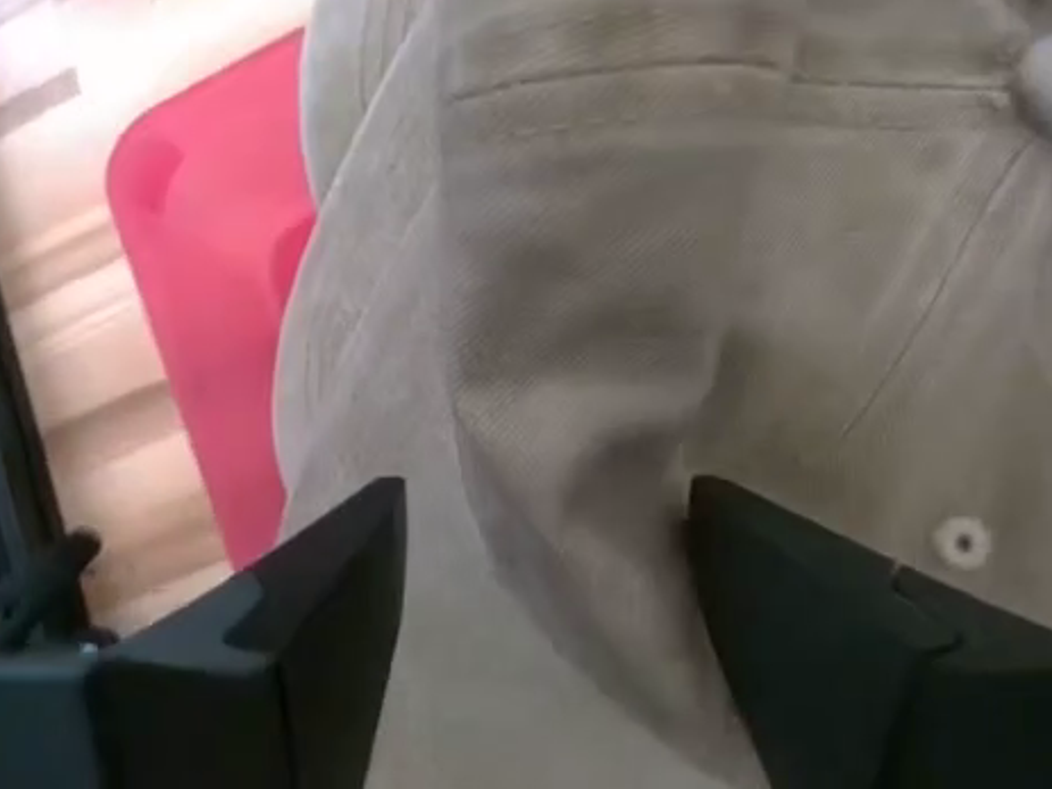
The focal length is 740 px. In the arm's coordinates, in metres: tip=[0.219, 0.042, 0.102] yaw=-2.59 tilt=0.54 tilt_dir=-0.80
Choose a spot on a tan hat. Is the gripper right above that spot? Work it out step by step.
Tan hat: at (764, 221)
Where the gripper would land: (553, 515)
Error right in the picture ≈ 0.031 m
Error up in the picture ≈ 0.041 m
Picture right, in the arm's axes = (cos(yaw), sin(yaw)) = (cos(-2.59), sin(-2.59)) = (-0.852, -0.524)
Picture up, in the arm's axes = (-sin(yaw), cos(yaw)) = (0.524, -0.852)
Move = error right · picture right + error up · picture up = 0.031 · (-0.852, -0.524) + 0.041 · (0.524, -0.852) = (-0.005, -0.051) m
Target = tip + move = (0.219, 0.042) + (-0.005, -0.051) = (0.214, -0.009) m
Distance to move = √((-0.005)² + (-0.051)²) = 0.051 m
Lined up (within 0.02 m)? 0.051 ≥ 0.02, so no
